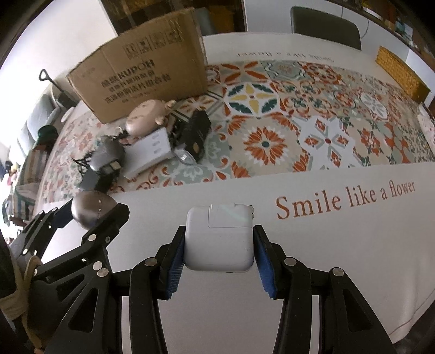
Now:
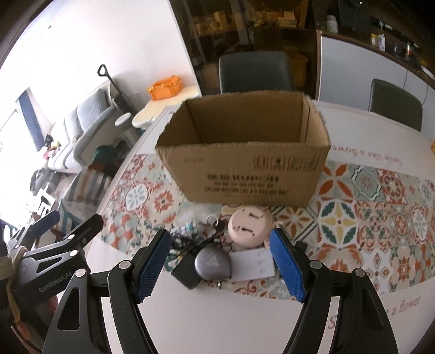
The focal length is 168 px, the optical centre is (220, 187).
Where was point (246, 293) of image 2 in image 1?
[148, 187]
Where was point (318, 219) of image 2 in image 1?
[224, 99]
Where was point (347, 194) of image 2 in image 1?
[259, 77]
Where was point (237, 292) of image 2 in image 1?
[139, 189]
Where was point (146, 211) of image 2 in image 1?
[73, 156]
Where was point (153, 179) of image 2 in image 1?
[80, 131]
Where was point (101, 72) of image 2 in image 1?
[42, 77]
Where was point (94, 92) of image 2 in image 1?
[39, 100]
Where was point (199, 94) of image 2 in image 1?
hidden
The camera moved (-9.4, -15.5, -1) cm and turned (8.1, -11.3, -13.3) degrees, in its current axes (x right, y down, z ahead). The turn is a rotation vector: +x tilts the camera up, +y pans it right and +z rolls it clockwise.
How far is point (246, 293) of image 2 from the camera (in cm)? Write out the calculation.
In image 1: (148, 187)
Lens distortion: too large to triangulate
Depth by eye ≈ 22.5 cm
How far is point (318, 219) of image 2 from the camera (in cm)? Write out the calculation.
In image 1: (224, 99)
Lens distortion: too large to triangulate
Depth by eye ≈ 26.3 cm
